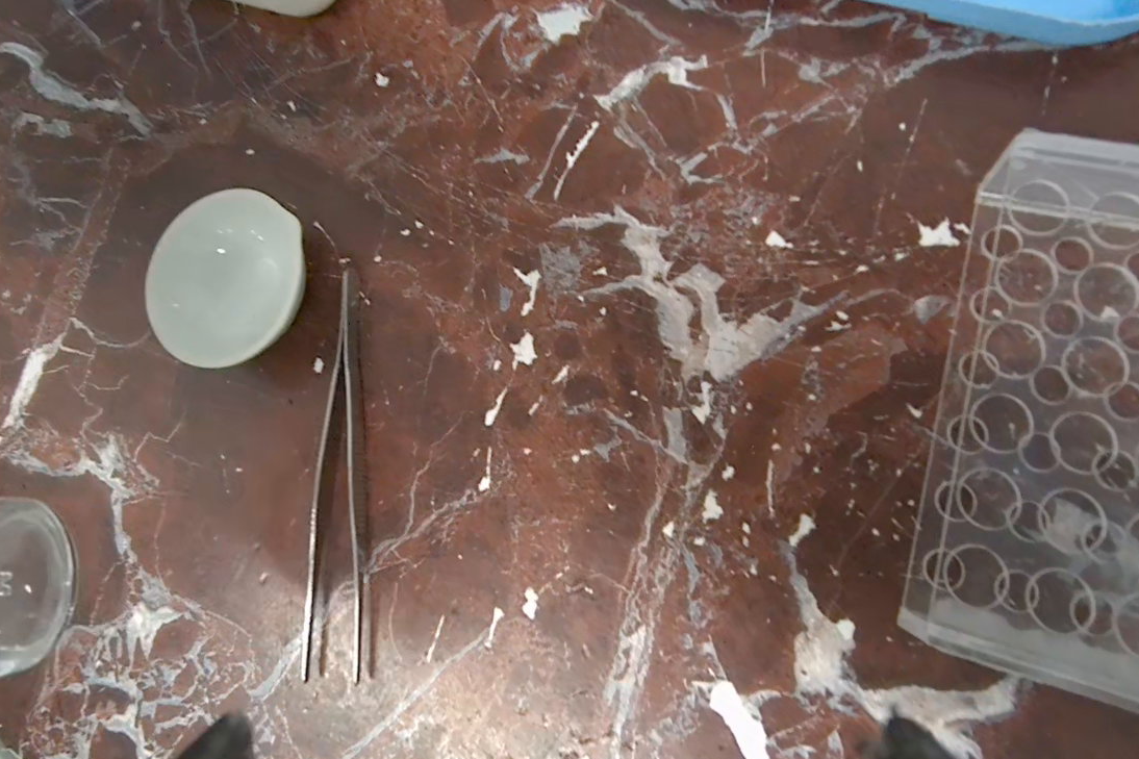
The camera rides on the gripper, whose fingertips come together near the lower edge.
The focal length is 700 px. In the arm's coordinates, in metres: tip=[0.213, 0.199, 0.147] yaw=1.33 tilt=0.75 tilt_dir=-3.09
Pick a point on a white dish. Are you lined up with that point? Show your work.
White dish: at (222, 282)
Where the gripper would land if it went straight down: (661, 620)
Error right in the image ≈ -0.163 m
Error up in the image ≈ 0.116 m
Image right, in the arm's axes = (cos(yaw), sin(yaw)) = (cos(1.33), sin(1.33)) = (0.238, 0.971)
Image up, in the arm's axes = (-sin(yaw), cos(yaw)) = (-0.971, 0.238)
Move = error right × image right + error up × image up = -0.163 × (0.238, 0.971) + 0.116 × (-0.971, 0.238) = (-0.151, -0.131) m
Goal = tip + move = (0.213, 0.199) + (-0.151, -0.131) = (0.062, 0.068) m
Length of the move = √((-0.151)² + (-0.131)²) = 0.200 m
Lined up (within 0.02 m)? 0.200 ≥ 0.02, so no
